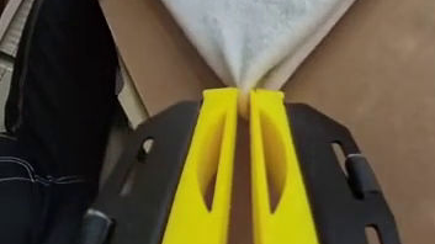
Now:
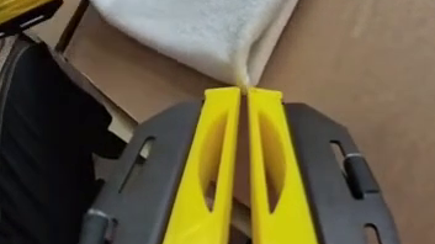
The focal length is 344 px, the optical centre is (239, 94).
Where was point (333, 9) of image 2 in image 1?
[347, 73]
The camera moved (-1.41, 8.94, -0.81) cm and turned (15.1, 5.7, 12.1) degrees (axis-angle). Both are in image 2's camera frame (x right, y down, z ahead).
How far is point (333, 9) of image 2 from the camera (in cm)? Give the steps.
In image 1: (347, 73)
Lens distortion: small
Without the rotation = (347, 73) rotated by (-15.1, -5.7, -12.1) degrees = (314, 145)
Shift in y = 145 - 9 = 136 px
Pixels from centre = 145 - 94 = 51 px
Depth = (focal length * move down - pixels from centre * move ahead) / shift = (344 * 8.94 - 51 * (-0.81)) / 136 = (3075.36 - (-41.31)) / 136 = 3116.67 / 136 = 22.9 cm
